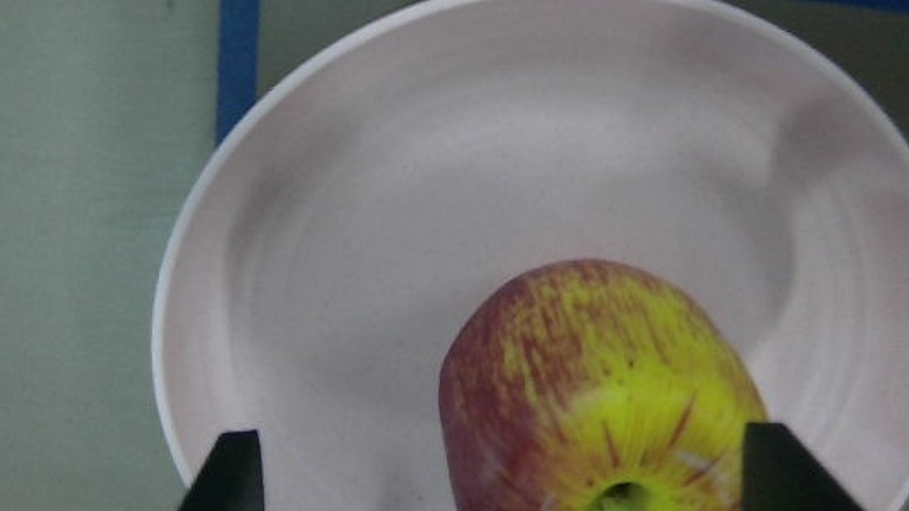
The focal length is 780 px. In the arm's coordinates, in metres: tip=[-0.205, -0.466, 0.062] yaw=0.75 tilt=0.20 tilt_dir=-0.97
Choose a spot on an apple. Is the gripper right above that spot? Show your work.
Apple: pixel (610, 415)
Going straight down, the gripper lands at: (495, 446)
Offset right in the picture ≈ 0.021 m
Offset up in the picture ≈ 0.013 m
Picture right, in the arm's axes = (cos(yaw), sin(yaw)) = (cos(0.75), sin(0.75)) = (0.732, 0.682)
Picture up, in the arm's axes = (-sin(yaw), cos(yaw)) = (-0.682, 0.732)
Move = offset right × picture right + offset up × picture up = 0.021 × (0.732, 0.682) + 0.013 × (-0.682, 0.732) = (0.007, 0.024) m
Goal = tip + move = (-0.205, -0.466) + (0.007, 0.024) = (-0.198, -0.442) m
Distance to move = √(0.007² + 0.024²) = 0.025 m
Lined up (within 0.02 m)? 0.025 ≥ 0.02, so no
